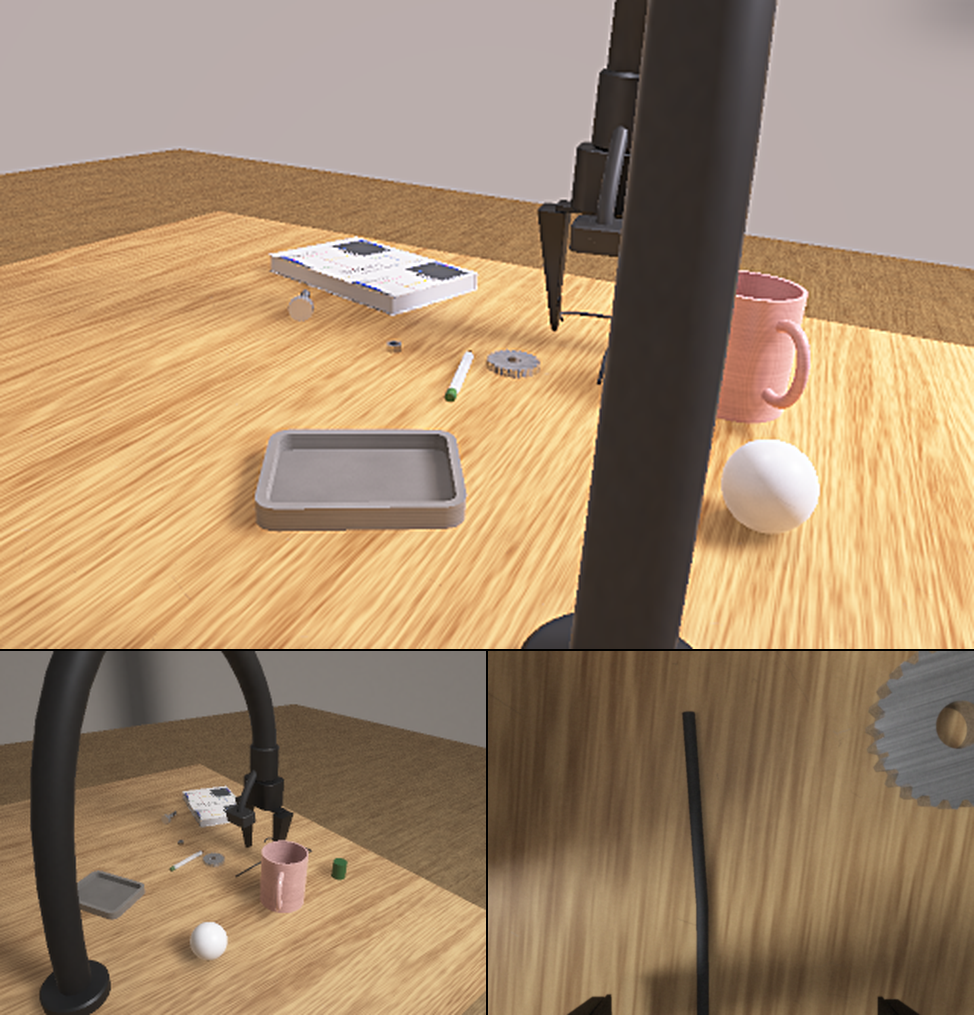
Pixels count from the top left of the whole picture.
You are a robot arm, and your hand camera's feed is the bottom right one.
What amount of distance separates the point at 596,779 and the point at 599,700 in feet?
0.080

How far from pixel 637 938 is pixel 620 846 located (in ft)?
0.100

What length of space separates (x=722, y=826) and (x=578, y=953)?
6.3 cm

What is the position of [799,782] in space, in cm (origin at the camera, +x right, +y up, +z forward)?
(2.1, 1.6, 10.7)

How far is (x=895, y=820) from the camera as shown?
0.108m

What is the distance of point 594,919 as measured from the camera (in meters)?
0.112

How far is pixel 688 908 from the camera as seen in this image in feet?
0.365

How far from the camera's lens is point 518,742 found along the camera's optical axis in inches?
4.26

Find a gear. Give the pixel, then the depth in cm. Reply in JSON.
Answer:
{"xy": [916, 731], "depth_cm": 9.8}

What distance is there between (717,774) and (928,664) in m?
0.067

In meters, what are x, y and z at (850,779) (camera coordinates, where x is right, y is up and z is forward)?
(0.037, 0.016, 0.107)

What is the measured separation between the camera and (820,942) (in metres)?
0.111

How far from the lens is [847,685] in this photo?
0.105 m

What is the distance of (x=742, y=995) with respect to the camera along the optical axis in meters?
0.113

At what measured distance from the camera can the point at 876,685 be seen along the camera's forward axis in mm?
104
